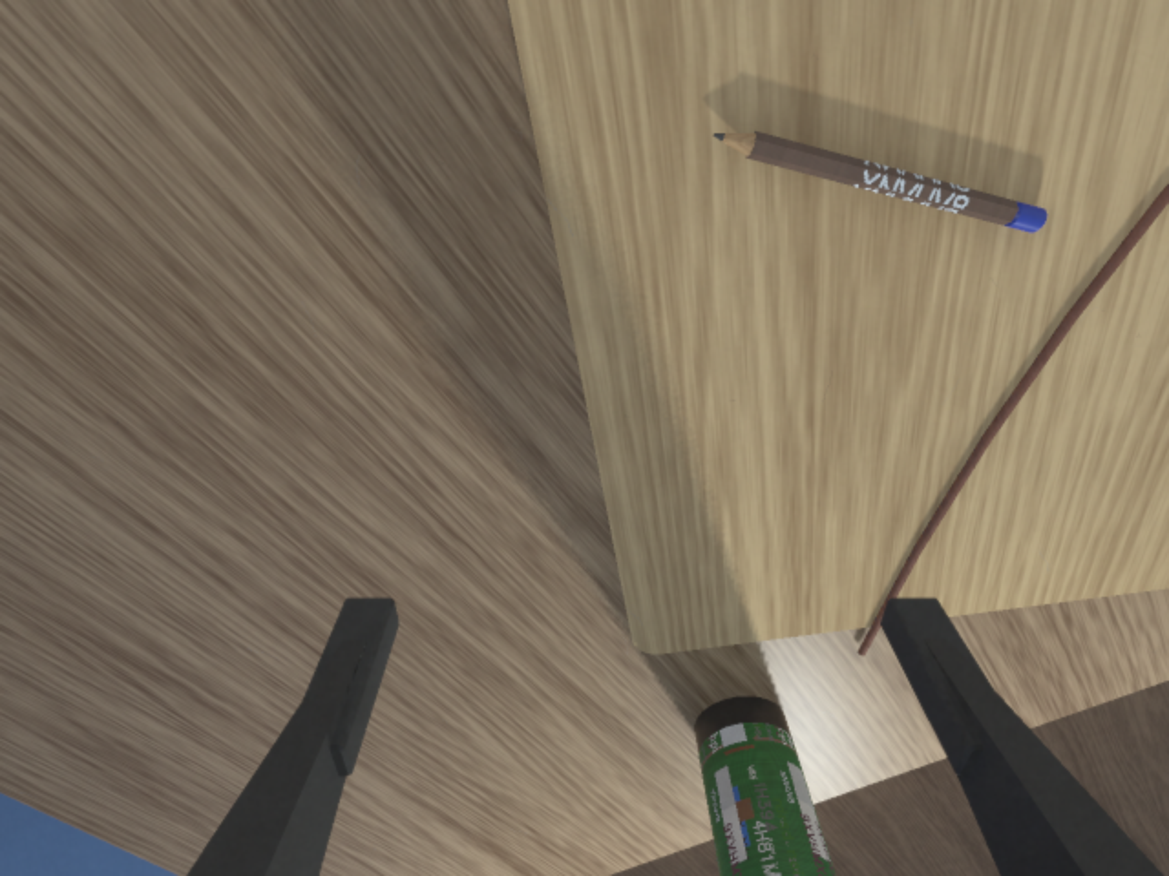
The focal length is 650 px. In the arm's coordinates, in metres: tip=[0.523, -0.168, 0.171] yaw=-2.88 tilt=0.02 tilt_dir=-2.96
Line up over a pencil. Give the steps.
Pencil: pixel (886, 179)
Spot straight below the gripper: (606, 337)
Offset right in the image ≈ 0.081 m
Offset up in the image ≈ 0.051 m
Image right, in the arm's axes = (cos(yaw), sin(yaw)) = (cos(-2.88), sin(-2.88)) = (-0.966, -0.259)
Image up, in the arm's axes = (-sin(yaw), cos(yaw)) = (0.259, -0.966)
Move = offset right × image right + offset up × image up = 0.081 × (-0.966, -0.259) + 0.051 × (0.259, -0.966) = (-0.065, -0.070) m
Goal = tip + move = (0.523, -0.168) + (-0.065, -0.070) = (0.458, -0.238) m
Length of the move = √((-0.065)² + (-0.070)²) = 0.096 m
Lined up before moving (within 0.02 m)? 0.096 ≥ 0.02, so no
